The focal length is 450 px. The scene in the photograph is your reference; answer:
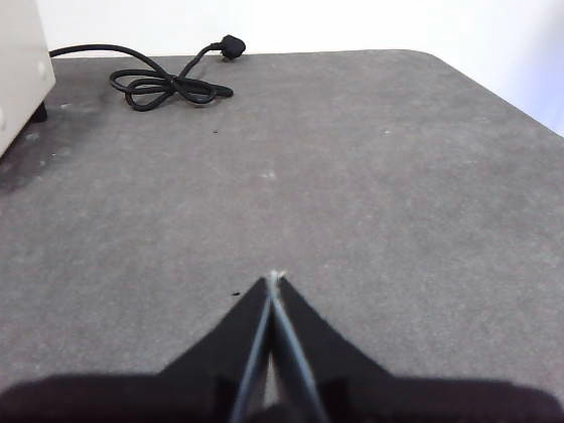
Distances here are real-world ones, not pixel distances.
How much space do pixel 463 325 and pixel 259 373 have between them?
0.708 ft

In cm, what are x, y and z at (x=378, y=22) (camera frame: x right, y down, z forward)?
(15.6, -30.7, 73.6)

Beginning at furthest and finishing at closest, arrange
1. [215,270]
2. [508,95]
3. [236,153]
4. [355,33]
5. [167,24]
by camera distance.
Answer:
[508,95] → [355,33] → [167,24] → [236,153] → [215,270]

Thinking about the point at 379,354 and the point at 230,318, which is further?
the point at 379,354

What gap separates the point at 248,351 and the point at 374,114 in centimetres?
49.0

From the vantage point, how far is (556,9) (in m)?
0.77

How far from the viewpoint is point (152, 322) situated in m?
0.27

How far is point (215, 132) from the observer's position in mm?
486

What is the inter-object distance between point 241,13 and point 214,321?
55.8 centimetres

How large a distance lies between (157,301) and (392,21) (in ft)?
2.09

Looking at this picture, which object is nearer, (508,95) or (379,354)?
(379,354)

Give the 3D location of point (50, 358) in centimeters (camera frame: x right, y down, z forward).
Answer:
(-12.6, 8.0, 24.8)

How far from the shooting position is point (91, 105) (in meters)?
0.53

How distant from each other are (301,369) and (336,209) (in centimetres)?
29.6

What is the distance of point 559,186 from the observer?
41.8cm

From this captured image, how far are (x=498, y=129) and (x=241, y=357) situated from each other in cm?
51.3

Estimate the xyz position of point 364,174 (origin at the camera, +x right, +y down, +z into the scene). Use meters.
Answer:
(0.076, -0.034, 0.423)

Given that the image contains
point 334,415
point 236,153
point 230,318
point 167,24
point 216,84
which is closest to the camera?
point 334,415

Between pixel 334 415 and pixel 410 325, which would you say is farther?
pixel 410 325

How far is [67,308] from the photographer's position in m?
0.28

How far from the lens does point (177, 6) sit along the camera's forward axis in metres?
0.67

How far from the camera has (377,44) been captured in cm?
75.9

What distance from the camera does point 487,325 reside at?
0.28 metres
